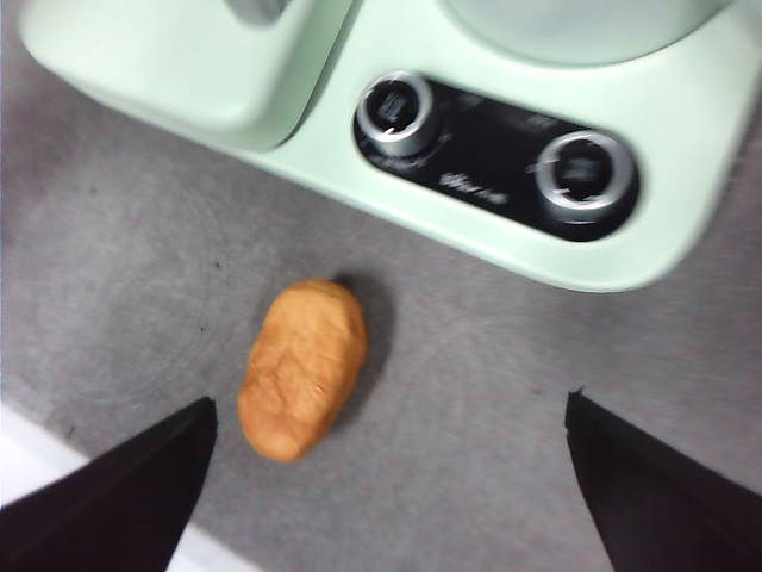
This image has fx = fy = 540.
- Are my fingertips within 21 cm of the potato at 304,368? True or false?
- True
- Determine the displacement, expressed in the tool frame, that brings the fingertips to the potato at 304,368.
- 4.3 cm left / 6.2 cm down / 12.7 cm forward
